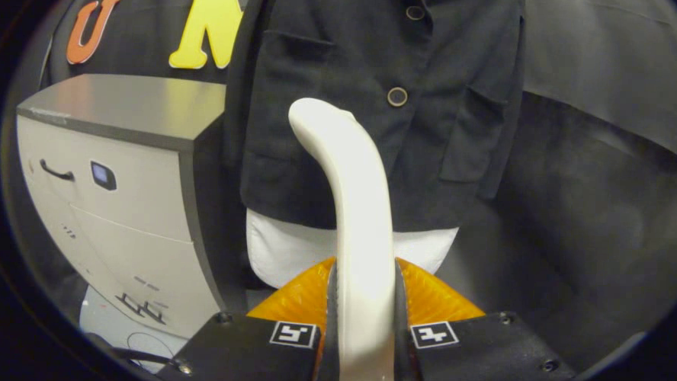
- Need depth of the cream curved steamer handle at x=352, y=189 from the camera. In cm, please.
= 13
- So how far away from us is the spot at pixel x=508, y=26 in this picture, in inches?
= 8
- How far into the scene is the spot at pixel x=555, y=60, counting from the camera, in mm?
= 298
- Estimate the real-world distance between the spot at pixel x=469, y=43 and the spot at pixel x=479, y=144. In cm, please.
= 16
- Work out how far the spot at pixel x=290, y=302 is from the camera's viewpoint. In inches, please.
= 4
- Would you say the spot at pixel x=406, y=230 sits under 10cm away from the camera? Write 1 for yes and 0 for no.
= 0
